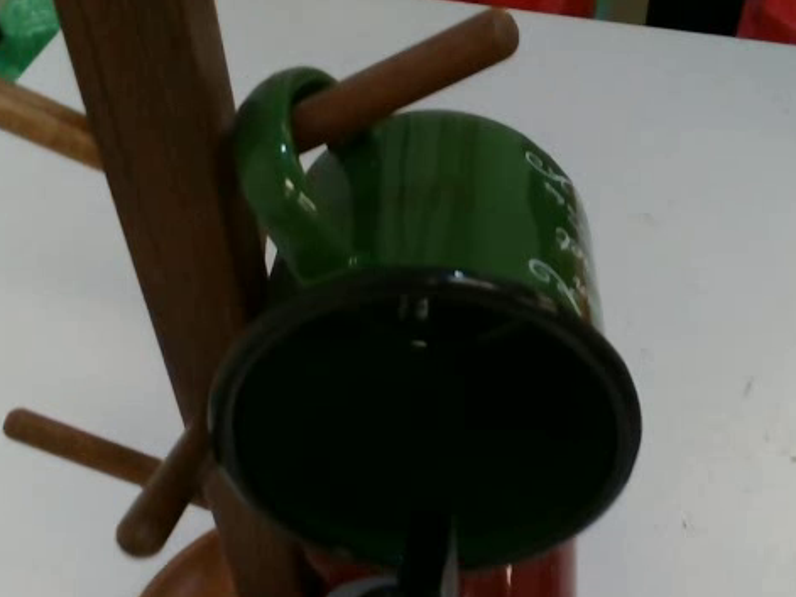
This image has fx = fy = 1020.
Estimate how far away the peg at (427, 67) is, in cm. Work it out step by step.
Physical size ~ 4.6 cm
Endpoints: (295, 133), (516, 24)
Size in the image = sqrt((516 - 295)**2 + (133 - 24)**2) = 246 px
Distance = focal length * physical size / size in the image = 1020 * 4.6 / 246 = 19.1 cm
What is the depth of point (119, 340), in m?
0.535
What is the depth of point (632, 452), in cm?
21.6
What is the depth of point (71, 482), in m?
0.479
